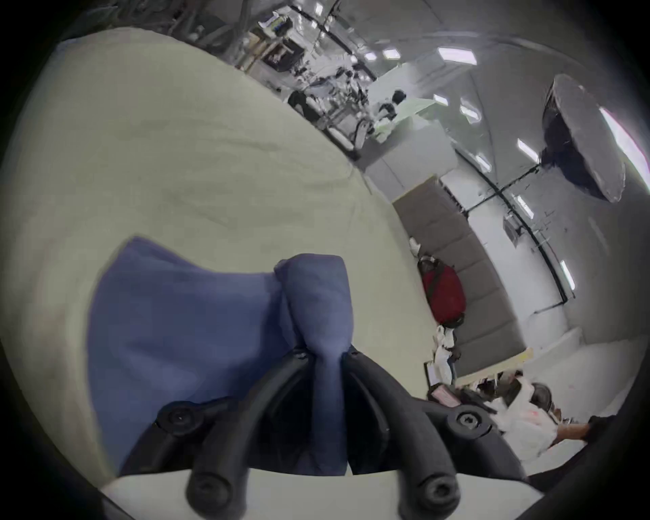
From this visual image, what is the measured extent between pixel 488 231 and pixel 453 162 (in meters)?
3.683

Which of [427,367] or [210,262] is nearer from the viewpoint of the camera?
[210,262]

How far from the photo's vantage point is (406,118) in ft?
9.356

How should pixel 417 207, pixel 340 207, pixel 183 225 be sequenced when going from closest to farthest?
pixel 183 225 → pixel 340 207 → pixel 417 207

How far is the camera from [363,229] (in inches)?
19.29

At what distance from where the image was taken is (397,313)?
41.0cm

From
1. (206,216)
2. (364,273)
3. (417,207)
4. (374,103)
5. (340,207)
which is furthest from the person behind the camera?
(374,103)

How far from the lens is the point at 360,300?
31.0 centimetres

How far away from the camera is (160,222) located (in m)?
0.121

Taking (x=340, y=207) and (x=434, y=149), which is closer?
(x=340, y=207)

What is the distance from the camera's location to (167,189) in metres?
0.136

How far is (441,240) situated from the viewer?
89.7 cm

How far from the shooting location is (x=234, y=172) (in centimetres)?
22.2

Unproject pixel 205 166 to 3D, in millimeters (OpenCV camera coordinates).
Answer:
(-144, -113, 185)

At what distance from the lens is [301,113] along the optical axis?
106.39 inches

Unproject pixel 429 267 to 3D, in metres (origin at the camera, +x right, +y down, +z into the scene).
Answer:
(0.482, 0.032, 0.815)

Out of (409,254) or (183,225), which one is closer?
(183,225)

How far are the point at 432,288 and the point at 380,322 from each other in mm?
530

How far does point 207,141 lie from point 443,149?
140.88 inches

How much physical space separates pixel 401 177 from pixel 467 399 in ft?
11.337

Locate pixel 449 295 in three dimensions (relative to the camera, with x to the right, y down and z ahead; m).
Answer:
(0.505, 0.141, 0.680)

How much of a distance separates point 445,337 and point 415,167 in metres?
3.063

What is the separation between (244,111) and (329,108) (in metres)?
3.579
